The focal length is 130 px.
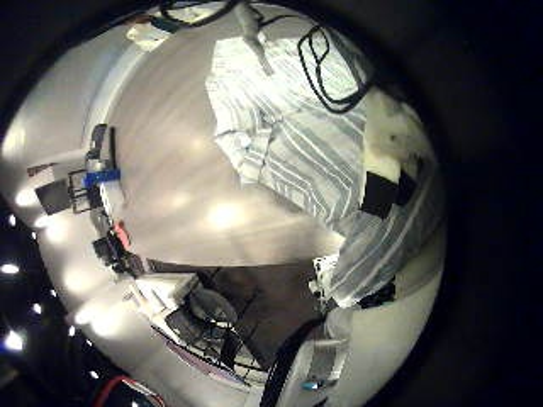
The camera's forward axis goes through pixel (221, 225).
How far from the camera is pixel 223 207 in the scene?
0.336 m

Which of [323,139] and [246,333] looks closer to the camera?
[323,139]

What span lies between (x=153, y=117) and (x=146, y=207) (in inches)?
15.11

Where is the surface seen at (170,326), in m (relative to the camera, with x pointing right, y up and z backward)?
(-0.509, -1.015, -1.008)

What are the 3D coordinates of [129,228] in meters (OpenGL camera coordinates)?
(-0.603, -0.016, -0.727)

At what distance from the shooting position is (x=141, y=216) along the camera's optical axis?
58.2 centimetres

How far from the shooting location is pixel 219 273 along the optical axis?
5.216ft

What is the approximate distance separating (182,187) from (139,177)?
28.3 centimetres

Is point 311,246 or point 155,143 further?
point 155,143

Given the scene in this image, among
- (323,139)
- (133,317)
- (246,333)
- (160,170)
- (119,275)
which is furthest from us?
(119,275)

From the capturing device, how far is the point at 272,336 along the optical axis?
1564mm

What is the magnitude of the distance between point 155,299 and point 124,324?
2.677 metres

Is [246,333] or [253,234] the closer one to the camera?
[253,234]

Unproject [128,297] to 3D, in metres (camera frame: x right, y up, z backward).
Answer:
(-2.883, -2.235, -3.032)

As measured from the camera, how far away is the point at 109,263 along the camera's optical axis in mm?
2759

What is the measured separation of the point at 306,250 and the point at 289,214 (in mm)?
96

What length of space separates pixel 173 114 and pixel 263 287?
1611 millimetres

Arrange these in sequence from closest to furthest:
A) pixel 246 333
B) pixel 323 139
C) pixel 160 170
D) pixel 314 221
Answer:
pixel 323 139, pixel 314 221, pixel 160 170, pixel 246 333

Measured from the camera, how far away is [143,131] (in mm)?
396

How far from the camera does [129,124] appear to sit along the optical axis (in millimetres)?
432

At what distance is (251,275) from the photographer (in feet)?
4.431

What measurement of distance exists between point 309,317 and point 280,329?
1.737 ft

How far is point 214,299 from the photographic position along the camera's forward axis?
109.9 cm
